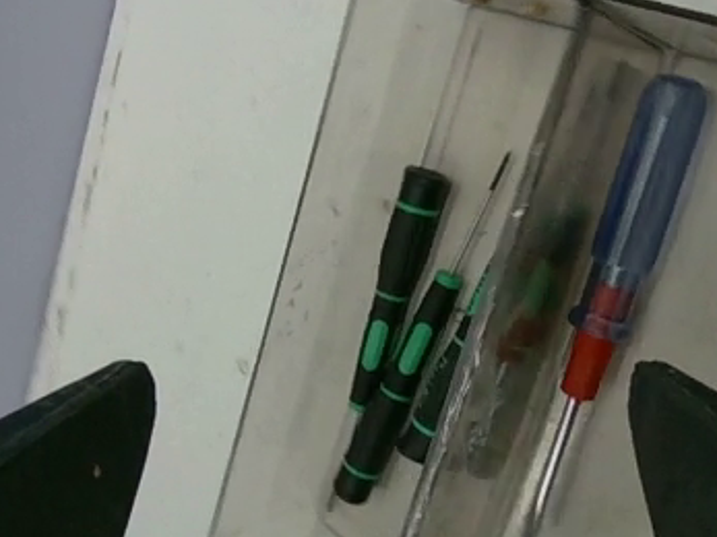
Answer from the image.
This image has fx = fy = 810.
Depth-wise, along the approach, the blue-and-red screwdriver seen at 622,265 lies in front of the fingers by 8.0 cm.
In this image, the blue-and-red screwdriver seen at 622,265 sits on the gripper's right.
